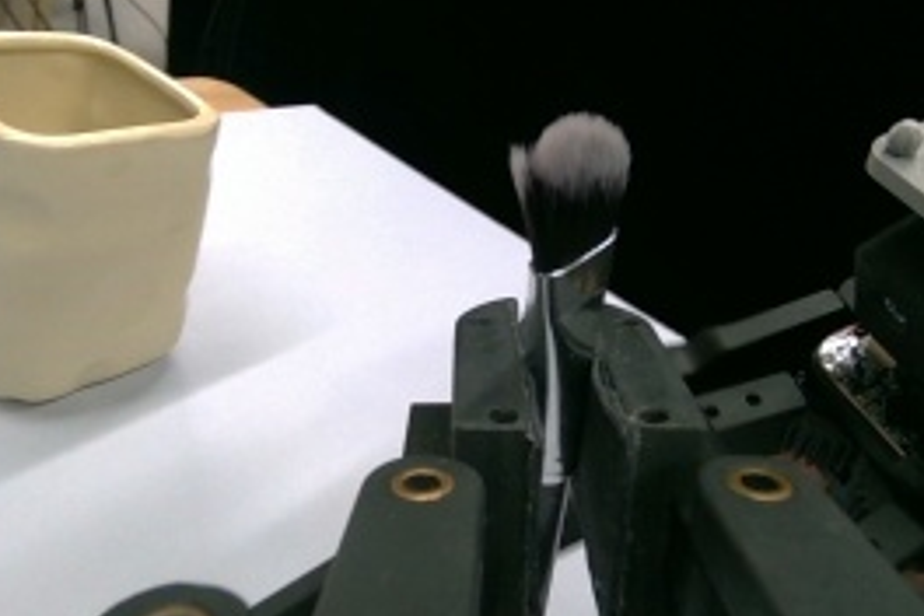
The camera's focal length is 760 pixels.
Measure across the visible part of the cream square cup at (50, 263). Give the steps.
Physical span ~ 13.2 cm
Opposite edges: (50, 33), (50, 397)
Span in the image = 397 - 33 = 364 px
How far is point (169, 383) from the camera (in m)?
0.304
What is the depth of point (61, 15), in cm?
150.1
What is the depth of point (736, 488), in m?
0.072
